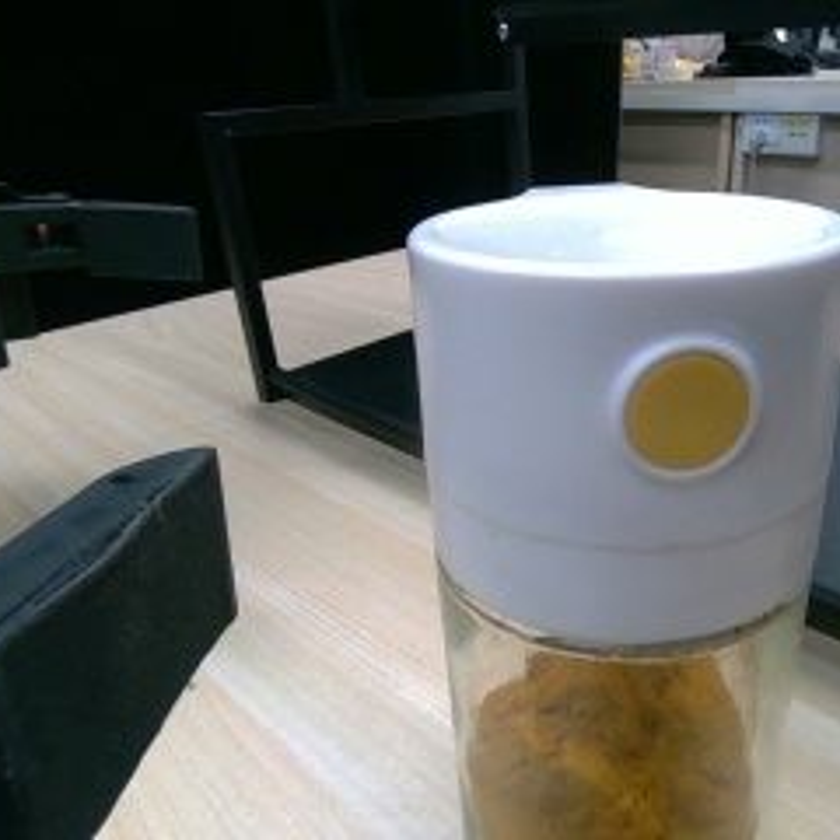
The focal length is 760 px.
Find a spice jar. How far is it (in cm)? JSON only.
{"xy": [631, 526], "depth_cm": 9.4}
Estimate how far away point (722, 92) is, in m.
1.698
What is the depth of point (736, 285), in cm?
8.1
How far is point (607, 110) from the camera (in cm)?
115.2
